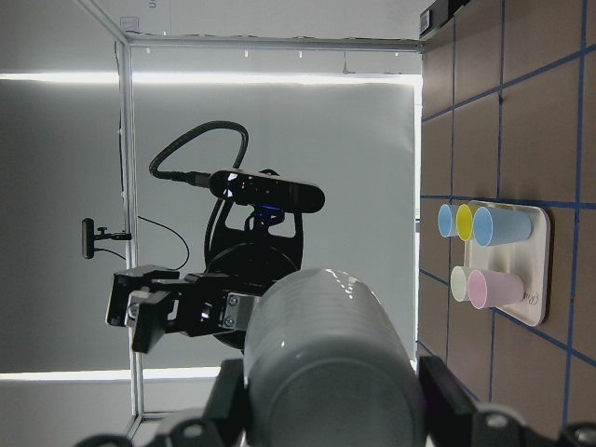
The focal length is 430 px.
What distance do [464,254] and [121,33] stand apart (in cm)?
111.1

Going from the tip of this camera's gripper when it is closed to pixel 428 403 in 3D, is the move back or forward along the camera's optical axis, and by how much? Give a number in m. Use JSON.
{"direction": "back", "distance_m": 0.039}

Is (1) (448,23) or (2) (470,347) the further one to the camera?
(1) (448,23)

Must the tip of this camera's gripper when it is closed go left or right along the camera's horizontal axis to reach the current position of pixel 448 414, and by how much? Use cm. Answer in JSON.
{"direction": "right", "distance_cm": 2.9}

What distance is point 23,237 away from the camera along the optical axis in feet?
7.128

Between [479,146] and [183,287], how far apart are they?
0.883 meters

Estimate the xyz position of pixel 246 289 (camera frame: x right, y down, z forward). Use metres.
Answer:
(-0.039, 0.048, 0.321)

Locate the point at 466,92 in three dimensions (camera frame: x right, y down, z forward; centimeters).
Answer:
(40.9, -32.4, 105.8)

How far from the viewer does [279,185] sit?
33.8 cm

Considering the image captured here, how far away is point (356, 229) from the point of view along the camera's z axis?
220.3 centimetres

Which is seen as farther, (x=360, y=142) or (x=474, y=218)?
(x=360, y=142)

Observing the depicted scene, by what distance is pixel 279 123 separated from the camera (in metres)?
2.117

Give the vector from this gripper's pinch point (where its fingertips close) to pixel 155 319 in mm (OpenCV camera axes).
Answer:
(-103, 3, 114)

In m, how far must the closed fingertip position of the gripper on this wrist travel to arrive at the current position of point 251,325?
0.053

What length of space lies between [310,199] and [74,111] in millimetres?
2169

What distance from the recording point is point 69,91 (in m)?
2.112

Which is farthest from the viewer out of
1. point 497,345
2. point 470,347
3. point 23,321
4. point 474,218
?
point 23,321

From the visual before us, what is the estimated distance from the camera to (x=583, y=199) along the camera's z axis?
678 millimetres

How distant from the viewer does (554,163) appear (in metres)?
0.743

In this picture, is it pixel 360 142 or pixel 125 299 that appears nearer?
pixel 125 299

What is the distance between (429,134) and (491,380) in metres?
0.702

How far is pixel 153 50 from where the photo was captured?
1.390m

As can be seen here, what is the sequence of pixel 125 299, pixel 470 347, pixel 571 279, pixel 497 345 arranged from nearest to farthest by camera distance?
pixel 125 299, pixel 571 279, pixel 497 345, pixel 470 347

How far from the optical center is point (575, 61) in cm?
68.4

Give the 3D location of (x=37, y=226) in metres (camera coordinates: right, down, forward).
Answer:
(-1.315, 0.009, 2.170)

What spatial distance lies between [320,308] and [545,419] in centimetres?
83.2

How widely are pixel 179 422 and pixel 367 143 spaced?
211.6cm
